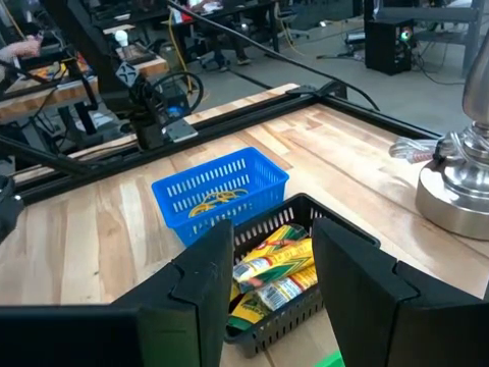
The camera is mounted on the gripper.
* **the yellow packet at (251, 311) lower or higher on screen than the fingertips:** Lower
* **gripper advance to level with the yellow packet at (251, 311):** 0.138 m
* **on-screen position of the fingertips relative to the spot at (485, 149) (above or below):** Below
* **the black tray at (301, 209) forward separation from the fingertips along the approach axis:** 0.237 m
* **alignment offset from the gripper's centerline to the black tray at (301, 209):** Right: 0.048 m, down: 0.102 m
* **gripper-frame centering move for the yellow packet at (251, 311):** Left: 0.007 m, down: 0.154 m
